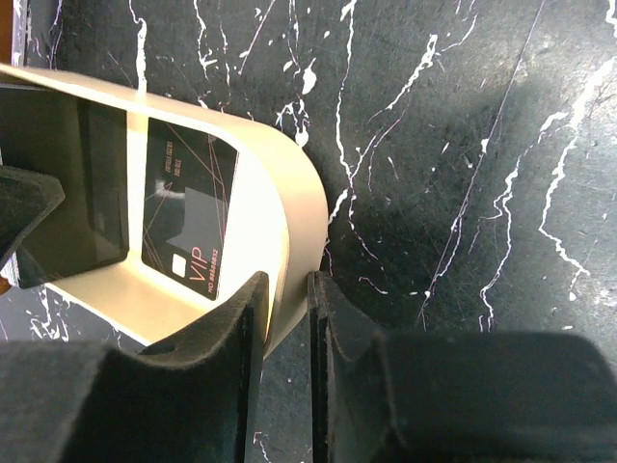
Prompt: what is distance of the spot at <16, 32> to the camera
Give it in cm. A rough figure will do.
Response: 22

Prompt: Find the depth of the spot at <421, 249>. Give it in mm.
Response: 145

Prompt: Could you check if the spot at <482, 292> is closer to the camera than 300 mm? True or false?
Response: True.

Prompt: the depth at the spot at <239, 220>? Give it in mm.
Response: 172

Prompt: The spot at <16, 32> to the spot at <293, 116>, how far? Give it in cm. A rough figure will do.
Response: 18

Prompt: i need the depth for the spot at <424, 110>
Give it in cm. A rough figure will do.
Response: 13

